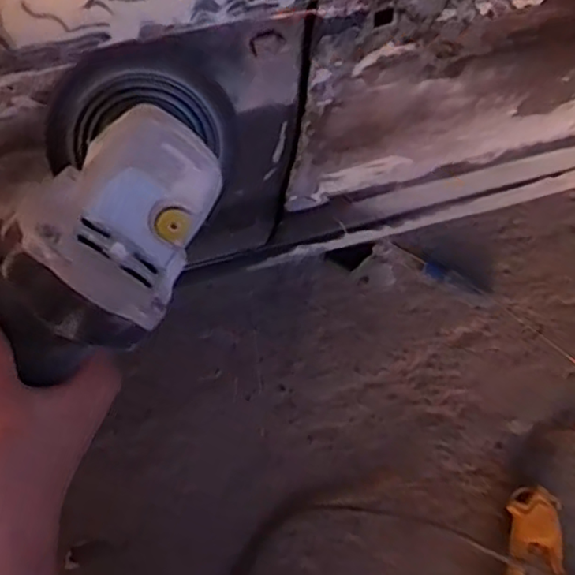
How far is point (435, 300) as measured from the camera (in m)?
0.837

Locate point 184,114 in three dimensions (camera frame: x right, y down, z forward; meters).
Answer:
(-0.052, -0.086, 0.320)

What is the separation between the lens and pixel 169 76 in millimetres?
309

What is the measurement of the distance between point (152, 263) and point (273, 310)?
21.98 inches

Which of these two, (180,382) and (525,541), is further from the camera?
(180,382)

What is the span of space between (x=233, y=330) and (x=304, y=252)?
0.280m

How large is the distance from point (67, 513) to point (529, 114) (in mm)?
621

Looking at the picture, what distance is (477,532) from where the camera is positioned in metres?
0.670

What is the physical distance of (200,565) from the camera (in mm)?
672

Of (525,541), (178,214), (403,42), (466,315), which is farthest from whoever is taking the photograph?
(466,315)

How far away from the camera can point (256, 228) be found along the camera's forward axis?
490mm

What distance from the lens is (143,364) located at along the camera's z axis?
2.617ft

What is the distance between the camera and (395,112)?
40.3cm

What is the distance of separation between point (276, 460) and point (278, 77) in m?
0.495

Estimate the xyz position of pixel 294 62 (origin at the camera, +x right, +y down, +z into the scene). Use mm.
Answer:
(4, -119, 340)

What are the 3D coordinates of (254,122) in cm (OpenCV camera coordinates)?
(-1.9, -9.6, 37.2)

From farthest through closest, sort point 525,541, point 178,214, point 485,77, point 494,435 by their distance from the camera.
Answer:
point 494,435
point 525,541
point 485,77
point 178,214

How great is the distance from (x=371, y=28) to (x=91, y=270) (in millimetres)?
198

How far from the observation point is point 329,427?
75.1cm

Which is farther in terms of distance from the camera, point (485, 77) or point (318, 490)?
point (318, 490)

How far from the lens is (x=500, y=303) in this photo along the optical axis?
2.712ft

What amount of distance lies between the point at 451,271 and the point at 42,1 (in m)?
0.672

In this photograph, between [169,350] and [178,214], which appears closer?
[178,214]
